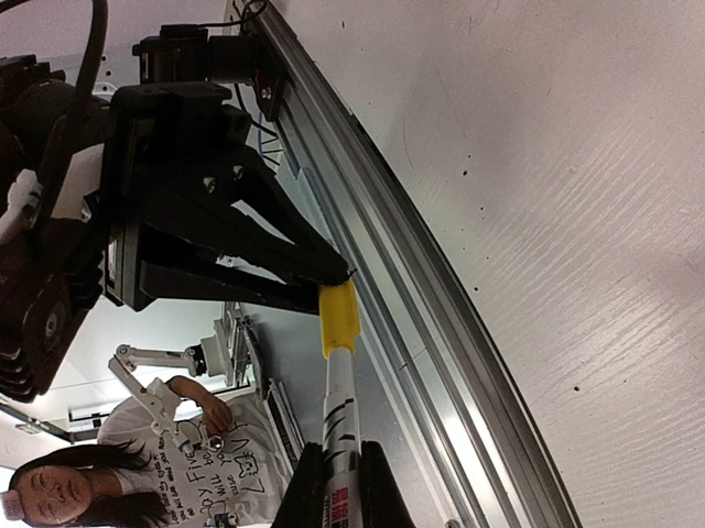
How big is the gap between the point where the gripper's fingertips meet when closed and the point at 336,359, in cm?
3.4

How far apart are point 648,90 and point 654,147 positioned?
21 mm

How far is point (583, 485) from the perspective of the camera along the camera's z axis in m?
0.139

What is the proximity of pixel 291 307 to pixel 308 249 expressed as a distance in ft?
0.080

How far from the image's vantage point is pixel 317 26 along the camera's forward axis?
311 mm

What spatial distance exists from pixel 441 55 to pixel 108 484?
1196 mm

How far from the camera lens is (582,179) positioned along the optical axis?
130mm

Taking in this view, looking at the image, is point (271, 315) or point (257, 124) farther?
point (271, 315)

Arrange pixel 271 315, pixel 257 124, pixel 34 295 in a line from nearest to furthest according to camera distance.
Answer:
pixel 34 295, pixel 257 124, pixel 271 315

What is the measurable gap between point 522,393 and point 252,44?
44.3cm

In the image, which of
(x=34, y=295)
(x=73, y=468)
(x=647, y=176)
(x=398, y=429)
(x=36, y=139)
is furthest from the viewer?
(x=73, y=468)

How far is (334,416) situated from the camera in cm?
9.9

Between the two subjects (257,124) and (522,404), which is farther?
(257,124)

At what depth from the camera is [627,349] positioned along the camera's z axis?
0.120 metres

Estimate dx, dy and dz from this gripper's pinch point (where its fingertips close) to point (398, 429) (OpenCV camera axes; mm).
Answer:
(39, 74, 174)

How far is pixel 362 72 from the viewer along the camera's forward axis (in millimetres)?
260

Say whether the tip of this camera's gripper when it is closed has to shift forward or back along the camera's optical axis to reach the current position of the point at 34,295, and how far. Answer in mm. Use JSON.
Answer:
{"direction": "back", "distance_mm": 22}

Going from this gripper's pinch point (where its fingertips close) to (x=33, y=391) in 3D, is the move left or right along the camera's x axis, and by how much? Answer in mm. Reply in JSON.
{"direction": "left", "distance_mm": 86}

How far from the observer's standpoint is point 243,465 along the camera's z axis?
872mm

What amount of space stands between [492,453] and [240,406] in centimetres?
92.6

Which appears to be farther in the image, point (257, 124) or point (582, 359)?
point (257, 124)

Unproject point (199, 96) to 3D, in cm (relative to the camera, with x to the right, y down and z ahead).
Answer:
(-5.7, -6.6, 13.2)

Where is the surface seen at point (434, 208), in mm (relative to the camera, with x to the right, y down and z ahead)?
(53, -33, 218)

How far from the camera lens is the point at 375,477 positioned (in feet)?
0.241

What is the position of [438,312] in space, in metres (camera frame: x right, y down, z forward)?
(0.056, 0.029, 0.218)

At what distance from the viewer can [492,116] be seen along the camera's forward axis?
165 mm

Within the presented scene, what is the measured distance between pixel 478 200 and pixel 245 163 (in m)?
0.116
